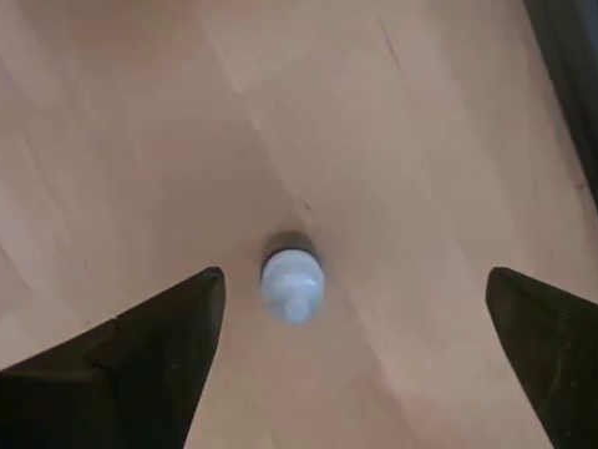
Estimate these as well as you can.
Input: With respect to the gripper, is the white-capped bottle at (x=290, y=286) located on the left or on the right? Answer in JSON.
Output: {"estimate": "left"}
